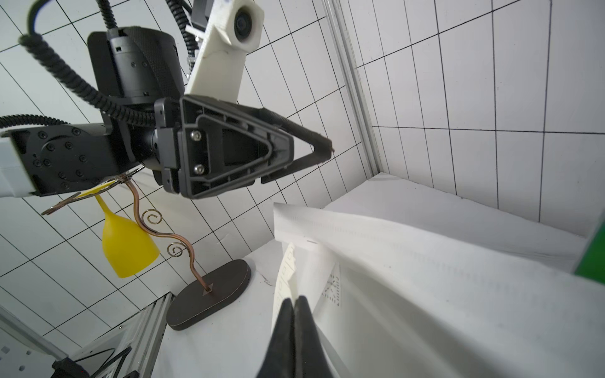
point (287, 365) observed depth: 60 mm.
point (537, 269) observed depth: 64 mm.
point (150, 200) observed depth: 535 mm.
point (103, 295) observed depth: 563 mm.
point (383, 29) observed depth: 457 mm.
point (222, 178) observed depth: 152 mm.
